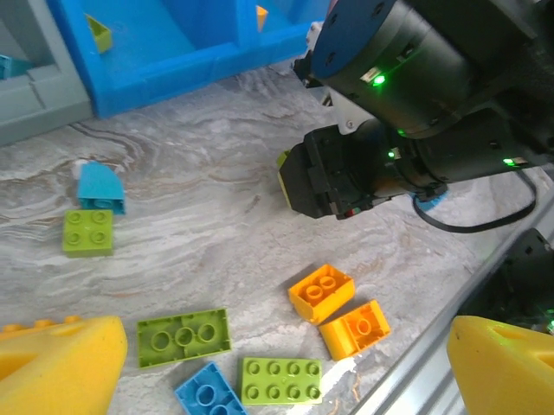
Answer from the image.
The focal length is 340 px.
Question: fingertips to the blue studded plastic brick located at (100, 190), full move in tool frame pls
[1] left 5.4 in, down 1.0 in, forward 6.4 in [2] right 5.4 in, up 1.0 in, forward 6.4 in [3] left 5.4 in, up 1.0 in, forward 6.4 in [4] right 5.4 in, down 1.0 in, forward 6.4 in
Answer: 1

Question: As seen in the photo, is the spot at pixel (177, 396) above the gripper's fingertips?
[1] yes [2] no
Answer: 2

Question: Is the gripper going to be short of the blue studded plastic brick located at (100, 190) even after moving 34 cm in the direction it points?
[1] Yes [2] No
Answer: 2

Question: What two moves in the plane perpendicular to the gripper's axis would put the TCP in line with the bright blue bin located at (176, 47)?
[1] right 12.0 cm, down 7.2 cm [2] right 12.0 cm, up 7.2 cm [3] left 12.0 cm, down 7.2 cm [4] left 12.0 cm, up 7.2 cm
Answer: 4

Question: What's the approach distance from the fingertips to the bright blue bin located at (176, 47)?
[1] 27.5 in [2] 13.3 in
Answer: 2

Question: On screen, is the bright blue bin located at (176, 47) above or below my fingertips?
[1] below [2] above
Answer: 2

